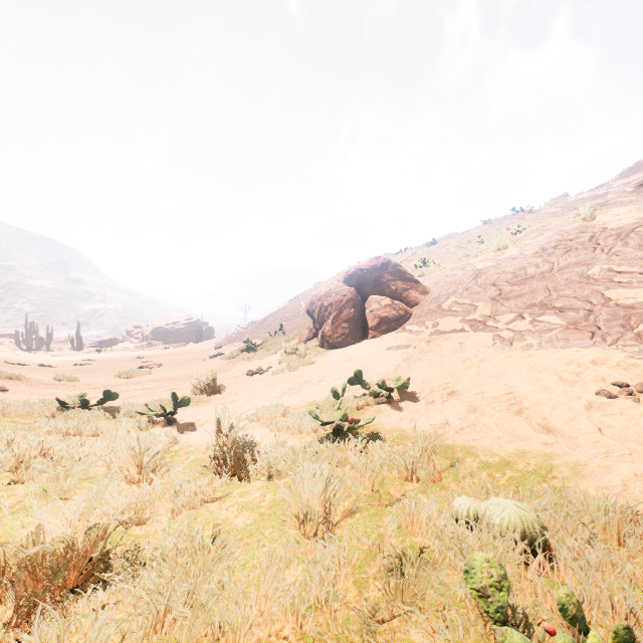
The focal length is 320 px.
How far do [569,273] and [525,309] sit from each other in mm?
1533

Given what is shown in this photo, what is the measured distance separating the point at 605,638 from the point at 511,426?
7.17 ft

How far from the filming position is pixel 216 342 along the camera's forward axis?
25.7 meters

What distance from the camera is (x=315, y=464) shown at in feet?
8.06

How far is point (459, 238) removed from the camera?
1756 cm

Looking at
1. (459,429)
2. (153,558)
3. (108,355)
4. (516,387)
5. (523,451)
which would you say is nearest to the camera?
(153,558)

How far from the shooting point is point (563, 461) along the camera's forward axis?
2.39m

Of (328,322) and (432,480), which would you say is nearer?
(432,480)

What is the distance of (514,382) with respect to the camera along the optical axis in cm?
426

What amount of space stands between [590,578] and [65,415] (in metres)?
5.23

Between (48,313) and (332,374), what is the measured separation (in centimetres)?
9446

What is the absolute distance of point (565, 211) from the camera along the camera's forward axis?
55.3 feet

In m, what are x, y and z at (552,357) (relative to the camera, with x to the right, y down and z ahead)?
(3.42, 0.53, 4.77)

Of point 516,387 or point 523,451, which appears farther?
point 516,387

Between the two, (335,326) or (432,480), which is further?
(335,326)

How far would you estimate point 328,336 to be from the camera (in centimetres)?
891

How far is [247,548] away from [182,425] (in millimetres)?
2952

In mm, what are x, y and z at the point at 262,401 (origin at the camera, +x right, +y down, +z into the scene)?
(-959, 1303, 5246)

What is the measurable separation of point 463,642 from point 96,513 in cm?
203

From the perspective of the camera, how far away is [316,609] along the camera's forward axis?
4.26 feet

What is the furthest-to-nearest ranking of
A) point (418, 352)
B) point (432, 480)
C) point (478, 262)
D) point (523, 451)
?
point (478, 262), point (418, 352), point (523, 451), point (432, 480)

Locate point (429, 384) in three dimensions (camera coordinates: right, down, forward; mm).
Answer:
(1611, 937, 4797)

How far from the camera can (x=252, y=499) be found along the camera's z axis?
7.27 ft
